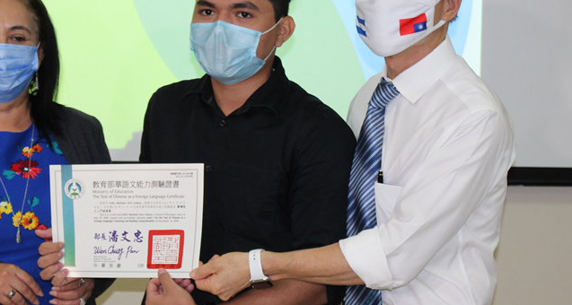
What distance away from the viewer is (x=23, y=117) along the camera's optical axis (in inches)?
74.0

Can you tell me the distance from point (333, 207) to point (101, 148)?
0.71 m

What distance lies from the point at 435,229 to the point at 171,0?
1.80 m

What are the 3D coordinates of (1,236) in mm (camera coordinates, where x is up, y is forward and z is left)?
(-216, 1724, 730)

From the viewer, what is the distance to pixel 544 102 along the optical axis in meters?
3.33

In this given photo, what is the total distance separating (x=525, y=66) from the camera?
3.29m

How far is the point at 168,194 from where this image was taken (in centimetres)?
158

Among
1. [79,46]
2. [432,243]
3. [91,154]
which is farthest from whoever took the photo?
[79,46]

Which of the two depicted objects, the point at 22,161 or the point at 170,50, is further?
the point at 170,50

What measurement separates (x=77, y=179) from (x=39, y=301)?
384 mm

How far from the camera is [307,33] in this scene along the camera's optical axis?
3065mm

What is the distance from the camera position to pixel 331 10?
121 inches

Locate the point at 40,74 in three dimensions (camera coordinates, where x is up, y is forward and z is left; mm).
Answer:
(224, 1917, 695)

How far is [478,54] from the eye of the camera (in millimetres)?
3245

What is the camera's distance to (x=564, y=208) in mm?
3430

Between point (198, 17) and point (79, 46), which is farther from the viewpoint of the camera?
point (79, 46)

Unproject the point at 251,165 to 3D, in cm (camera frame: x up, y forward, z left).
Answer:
(-3, 168, 8)

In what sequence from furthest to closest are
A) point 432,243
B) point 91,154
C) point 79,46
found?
point 79,46 → point 91,154 → point 432,243

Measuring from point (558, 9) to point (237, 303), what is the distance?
7.84 ft

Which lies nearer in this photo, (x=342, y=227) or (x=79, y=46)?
(x=342, y=227)

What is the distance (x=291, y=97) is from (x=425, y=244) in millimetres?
493

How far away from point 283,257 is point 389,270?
0.23m

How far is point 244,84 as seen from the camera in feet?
5.86
